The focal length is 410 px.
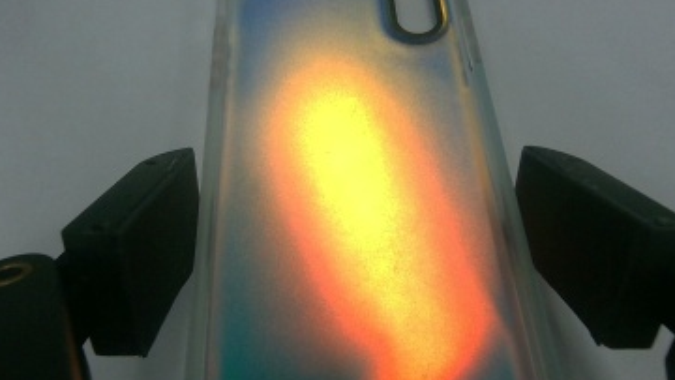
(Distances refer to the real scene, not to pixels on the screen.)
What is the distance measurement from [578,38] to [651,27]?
2.4 centimetres

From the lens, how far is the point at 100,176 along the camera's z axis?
10.7 centimetres

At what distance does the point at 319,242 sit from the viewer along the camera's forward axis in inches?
3.62

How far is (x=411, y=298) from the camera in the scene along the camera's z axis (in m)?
0.087

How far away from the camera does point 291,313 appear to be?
8.7cm

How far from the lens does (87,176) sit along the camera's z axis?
0.351ft

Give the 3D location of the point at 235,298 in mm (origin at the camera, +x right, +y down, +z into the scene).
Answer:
(-22, 24, 88)

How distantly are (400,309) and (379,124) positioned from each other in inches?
1.79

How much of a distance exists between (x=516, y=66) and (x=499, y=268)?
6.6cm

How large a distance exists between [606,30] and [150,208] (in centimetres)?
14.1

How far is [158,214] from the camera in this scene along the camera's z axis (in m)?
0.074

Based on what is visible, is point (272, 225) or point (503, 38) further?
point (503, 38)

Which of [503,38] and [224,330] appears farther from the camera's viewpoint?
[503,38]

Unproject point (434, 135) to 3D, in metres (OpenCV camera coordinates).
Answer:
(0.024, -0.014, 0.102)

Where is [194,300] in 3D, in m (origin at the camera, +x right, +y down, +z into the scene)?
(-0.031, 0.024, 0.089)

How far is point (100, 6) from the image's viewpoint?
13.3 cm

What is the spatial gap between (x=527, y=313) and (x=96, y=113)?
0.403 feet

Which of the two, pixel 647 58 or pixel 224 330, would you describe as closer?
pixel 224 330

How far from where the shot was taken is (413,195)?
96mm

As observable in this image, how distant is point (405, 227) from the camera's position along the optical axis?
0.093 meters

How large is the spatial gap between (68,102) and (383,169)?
94 millimetres
